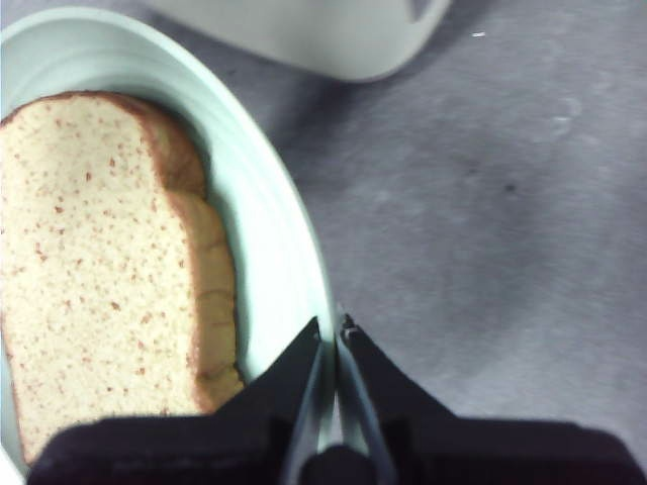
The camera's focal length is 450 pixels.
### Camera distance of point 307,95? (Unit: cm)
32.6 cm

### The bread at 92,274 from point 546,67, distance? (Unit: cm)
27.2 cm

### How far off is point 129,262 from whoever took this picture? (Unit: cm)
16.1 cm

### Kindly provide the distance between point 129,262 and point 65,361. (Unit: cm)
5.4 cm

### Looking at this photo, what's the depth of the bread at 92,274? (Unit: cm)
16.8 cm

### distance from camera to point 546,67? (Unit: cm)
27.9 cm

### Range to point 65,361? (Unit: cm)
17.8 cm

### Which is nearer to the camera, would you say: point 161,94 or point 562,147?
point 161,94

